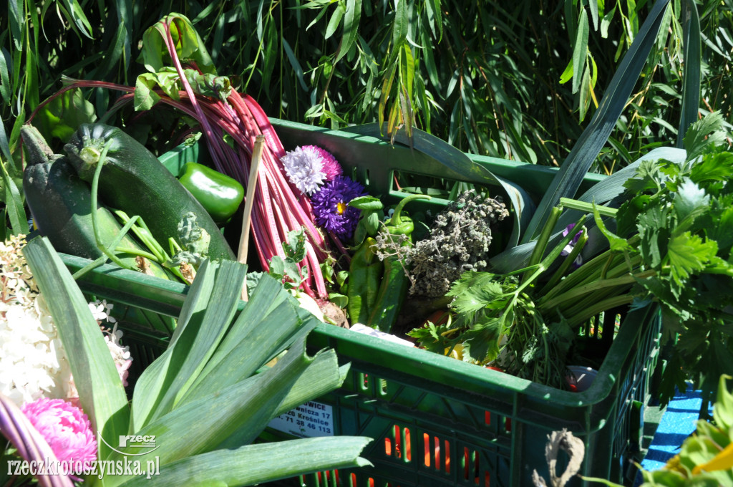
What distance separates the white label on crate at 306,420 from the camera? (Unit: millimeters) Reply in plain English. The distance between the lens and the white label on crate at 306,420 is 1026 mm.
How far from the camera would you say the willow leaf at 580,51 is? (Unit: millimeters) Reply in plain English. The picture puts the willow leaf at 580,51 at a depth of 1244 mm.
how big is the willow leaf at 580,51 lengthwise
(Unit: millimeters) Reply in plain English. The longest visible dimension of the willow leaf at 580,51 is 119 mm.
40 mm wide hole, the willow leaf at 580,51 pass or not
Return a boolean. True
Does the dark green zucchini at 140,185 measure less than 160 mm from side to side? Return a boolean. True
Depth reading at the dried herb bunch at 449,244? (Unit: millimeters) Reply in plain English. Along the camera's viewing axis, the dried herb bunch at 449,244 is 1165 mm out.
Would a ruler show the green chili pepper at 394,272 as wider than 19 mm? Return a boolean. True
